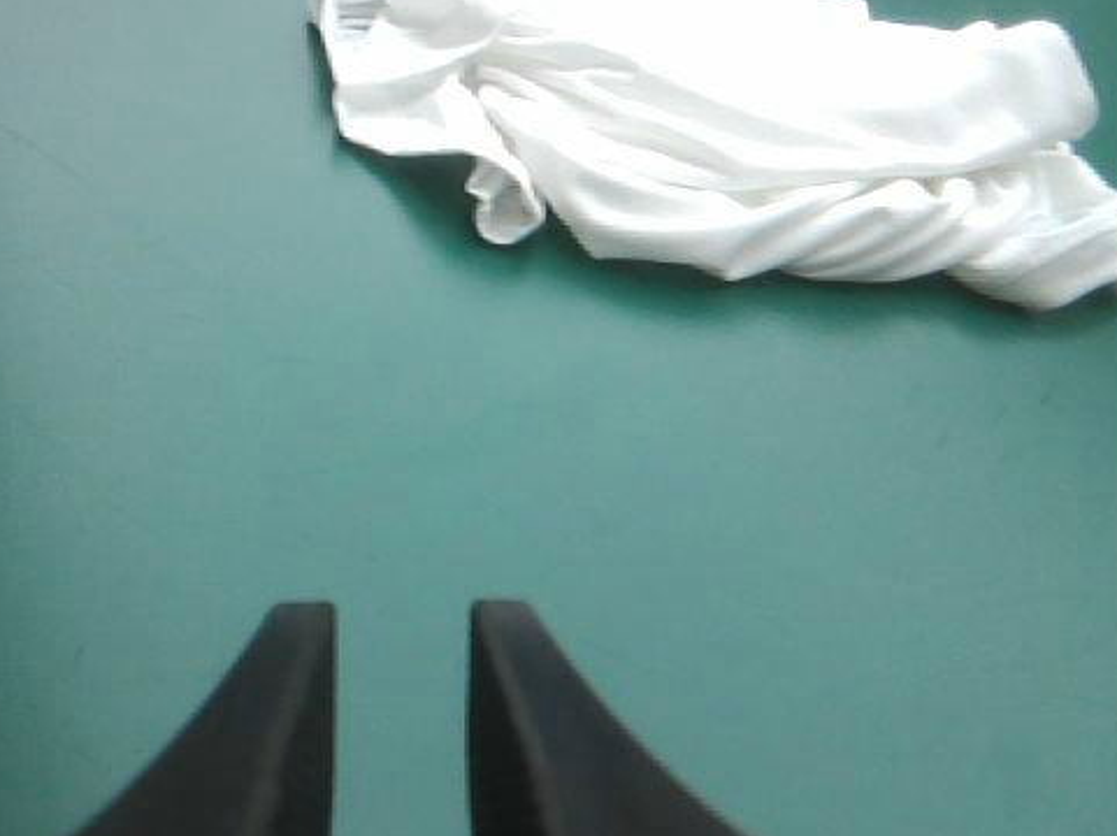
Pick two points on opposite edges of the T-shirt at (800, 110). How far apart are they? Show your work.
True size ~ 32.8 cm
Endpoints: (324, 37), (1075, 153)
Size in pixels = sqrt((1075 - 324)**2 + (153 - 37)**2) = 760 px
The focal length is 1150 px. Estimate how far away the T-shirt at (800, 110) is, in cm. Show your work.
Depth = focal length * true size / size in pixels = 1150 * 32.8 / 760 = 49.6 cm
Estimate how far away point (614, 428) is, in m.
0.382
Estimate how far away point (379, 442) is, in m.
0.365
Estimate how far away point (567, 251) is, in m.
0.451
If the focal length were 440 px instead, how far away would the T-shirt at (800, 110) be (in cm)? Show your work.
Depth = focal length * true size / size in pixels = 440 * 32.8 / 760 = 19.0 cm
